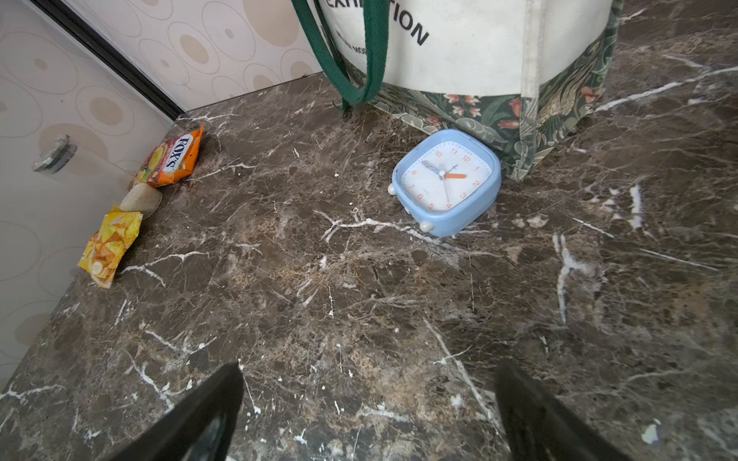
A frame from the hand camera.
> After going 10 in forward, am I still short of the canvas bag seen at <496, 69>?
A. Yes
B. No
B. No
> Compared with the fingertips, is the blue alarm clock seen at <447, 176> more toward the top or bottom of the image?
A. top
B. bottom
A. top
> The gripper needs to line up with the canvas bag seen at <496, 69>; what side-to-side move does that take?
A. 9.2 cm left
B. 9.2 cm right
B. 9.2 cm right
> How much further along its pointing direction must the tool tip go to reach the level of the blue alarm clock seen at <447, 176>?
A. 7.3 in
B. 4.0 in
A. 7.3 in
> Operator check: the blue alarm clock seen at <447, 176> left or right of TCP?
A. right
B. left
A. right
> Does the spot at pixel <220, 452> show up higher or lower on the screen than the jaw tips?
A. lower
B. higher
A. lower
